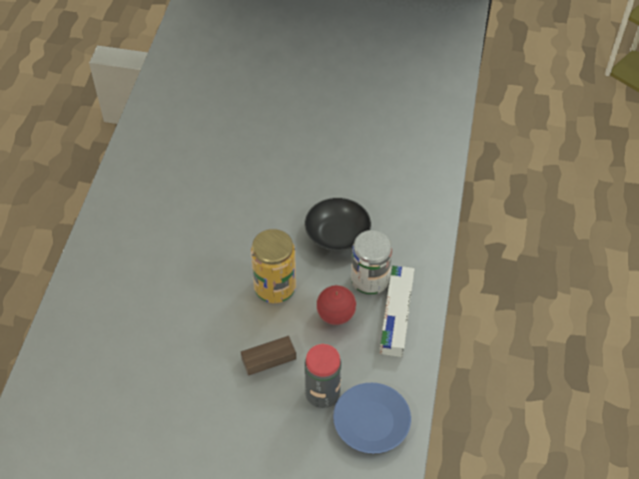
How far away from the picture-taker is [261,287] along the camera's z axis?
6.652 feet

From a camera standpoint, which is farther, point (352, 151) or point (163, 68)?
point (163, 68)

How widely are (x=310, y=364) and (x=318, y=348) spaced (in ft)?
0.12

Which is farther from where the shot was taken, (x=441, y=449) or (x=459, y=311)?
(x=459, y=311)

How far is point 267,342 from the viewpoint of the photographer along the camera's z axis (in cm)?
197.3

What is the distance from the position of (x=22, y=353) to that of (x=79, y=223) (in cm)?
34.1

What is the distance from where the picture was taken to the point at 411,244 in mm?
2157

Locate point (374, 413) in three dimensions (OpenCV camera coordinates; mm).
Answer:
(108, 339, 1910)

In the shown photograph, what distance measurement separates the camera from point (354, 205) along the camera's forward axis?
2185mm

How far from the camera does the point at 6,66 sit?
347.7cm

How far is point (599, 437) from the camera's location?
8.645 feet

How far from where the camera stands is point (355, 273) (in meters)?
2.04

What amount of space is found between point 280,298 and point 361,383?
0.852ft

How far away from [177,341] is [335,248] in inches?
15.70

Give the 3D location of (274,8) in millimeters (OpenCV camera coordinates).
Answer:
(-122, -618, 2623)

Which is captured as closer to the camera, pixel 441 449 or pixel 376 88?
pixel 376 88

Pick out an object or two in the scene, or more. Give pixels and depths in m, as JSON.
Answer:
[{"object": "plate", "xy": [372, 417], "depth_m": 1.905}, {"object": "jar", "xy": [322, 375], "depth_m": 1.815}]

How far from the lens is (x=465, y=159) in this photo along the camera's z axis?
7.568 ft
